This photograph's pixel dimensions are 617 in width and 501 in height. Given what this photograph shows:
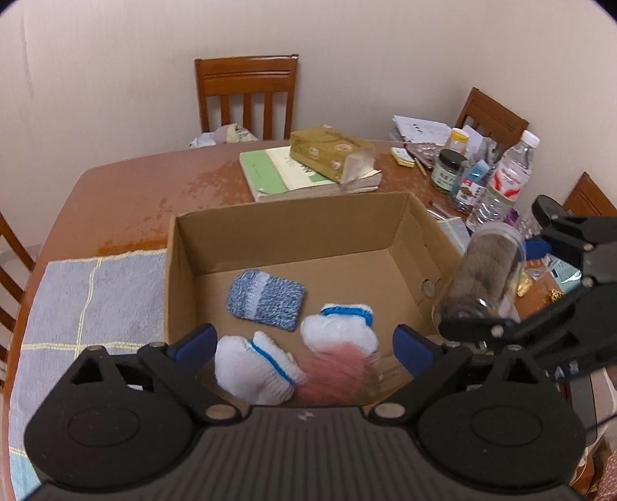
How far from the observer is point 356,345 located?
0.913 feet

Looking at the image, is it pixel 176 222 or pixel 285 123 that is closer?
pixel 176 222

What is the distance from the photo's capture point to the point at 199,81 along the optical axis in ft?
2.786

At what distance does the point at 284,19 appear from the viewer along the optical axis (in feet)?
2.552

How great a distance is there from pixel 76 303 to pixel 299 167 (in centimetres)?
43.6

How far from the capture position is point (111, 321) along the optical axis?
0.959ft

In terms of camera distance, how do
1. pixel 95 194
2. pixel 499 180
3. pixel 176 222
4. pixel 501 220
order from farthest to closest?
pixel 95 194
pixel 501 220
pixel 499 180
pixel 176 222

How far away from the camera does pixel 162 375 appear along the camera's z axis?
72mm

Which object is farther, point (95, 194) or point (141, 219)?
point (95, 194)

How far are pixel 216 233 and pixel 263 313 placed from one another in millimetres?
102

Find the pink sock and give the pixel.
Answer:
(334, 376)

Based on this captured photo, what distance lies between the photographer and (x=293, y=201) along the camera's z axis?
0.307m

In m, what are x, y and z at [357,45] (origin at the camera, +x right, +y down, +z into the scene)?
(0.207, -0.856, 0.905)

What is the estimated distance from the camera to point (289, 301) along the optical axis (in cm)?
30.8

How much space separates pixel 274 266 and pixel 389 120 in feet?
3.783

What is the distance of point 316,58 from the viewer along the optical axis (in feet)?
3.051

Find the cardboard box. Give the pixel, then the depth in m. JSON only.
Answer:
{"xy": [293, 227], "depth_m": 0.335}

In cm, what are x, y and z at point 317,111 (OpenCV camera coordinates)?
(5.3, -62.7, 111.5)

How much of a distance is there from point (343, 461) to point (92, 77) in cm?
129.3
